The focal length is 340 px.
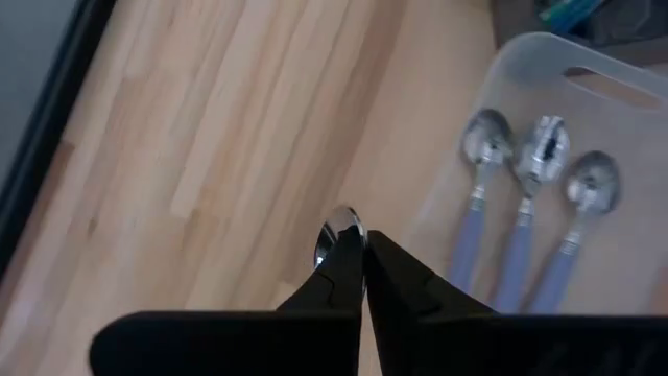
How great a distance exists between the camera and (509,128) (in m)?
0.258

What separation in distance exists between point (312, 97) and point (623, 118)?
238mm

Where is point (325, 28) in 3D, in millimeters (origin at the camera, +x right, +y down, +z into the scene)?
(-9, -139, 288)

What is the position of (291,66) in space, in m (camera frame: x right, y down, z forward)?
(-0.038, -0.107, 0.289)

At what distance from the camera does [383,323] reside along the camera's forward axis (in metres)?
0.080

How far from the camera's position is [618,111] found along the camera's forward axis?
0.251 meters

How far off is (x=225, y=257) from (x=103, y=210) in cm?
12.3

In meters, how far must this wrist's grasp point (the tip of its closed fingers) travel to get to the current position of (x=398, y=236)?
0.159

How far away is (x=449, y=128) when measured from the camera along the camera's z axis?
0.871 ft

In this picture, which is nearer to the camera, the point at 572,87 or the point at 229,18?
the point at 572,87

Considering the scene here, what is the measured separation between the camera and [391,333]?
0.074 metres

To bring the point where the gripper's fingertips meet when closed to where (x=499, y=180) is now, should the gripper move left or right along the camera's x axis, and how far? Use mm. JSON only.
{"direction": "right", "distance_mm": 114}

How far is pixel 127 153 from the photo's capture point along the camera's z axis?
0.300 metres

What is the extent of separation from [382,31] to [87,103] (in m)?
0.277

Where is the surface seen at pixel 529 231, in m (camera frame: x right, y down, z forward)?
(0.144, 0.030, 0.250)

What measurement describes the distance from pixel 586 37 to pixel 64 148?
1.492 ft

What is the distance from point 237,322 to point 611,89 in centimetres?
32.1

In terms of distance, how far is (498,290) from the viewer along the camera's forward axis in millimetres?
245

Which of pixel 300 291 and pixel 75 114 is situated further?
pixel 75 114

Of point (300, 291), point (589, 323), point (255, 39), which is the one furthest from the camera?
point (255, 39)

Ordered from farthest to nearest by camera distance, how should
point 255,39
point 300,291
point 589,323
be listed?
point 255,39, point 300,291, point 589,323

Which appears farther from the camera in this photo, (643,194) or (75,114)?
(75,114)

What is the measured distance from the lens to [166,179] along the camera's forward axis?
293mm

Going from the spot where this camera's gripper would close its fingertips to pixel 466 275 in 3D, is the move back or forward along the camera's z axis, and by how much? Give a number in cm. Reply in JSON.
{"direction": "forward", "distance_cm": 14.3}

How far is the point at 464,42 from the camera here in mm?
271

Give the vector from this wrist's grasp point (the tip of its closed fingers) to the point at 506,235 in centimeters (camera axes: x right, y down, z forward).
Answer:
(11.8, 1.4, 14.3)

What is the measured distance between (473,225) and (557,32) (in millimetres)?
163
